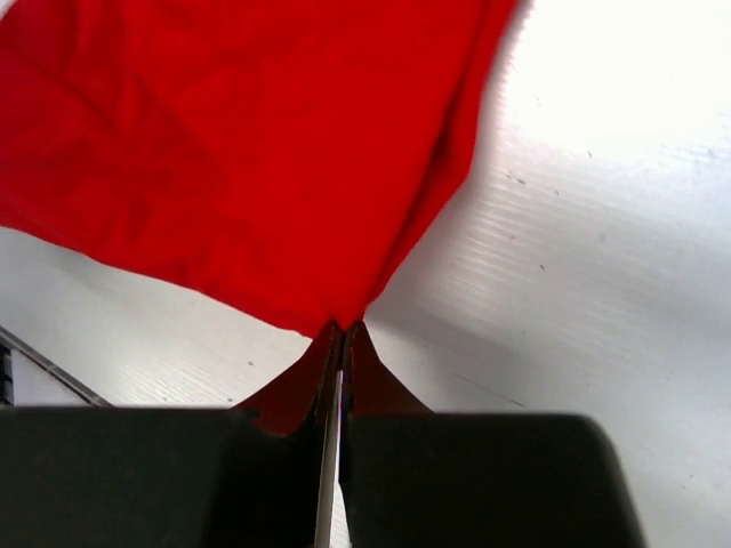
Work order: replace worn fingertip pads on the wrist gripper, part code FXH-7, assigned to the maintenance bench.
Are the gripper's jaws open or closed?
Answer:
Closed, or nearly so
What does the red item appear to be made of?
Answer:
Soft fabric
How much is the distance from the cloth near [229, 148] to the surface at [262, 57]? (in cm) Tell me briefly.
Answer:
approx 4.7 centimeters
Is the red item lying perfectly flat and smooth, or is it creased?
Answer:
It is creased, with some soft folds in it.
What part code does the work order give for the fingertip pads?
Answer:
The work order gives the part code FXH-7.
